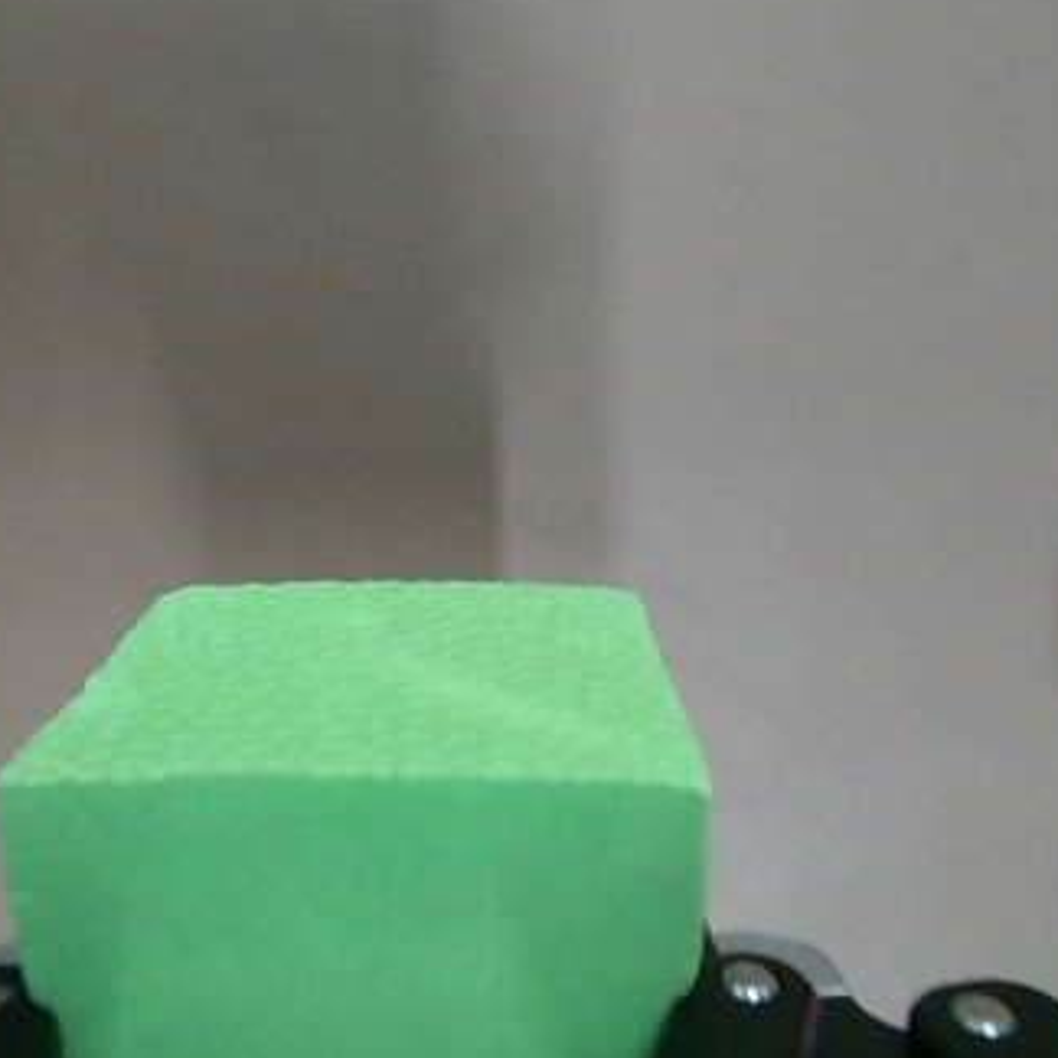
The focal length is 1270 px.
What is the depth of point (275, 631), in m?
0.168
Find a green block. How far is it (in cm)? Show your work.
Position in the image: (357, 850)
Edges: (11, 881), (703, 881)
Size in pixels = 703 − 11 = 692 px
Real size ≈ 6.7 cm
Distance from the camera = focal length × real size ÷ size in pixels = 1270 × 6.7 ÷ 692 = 12.3 cm
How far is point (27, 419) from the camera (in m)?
0.256
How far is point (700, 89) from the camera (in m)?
0.252
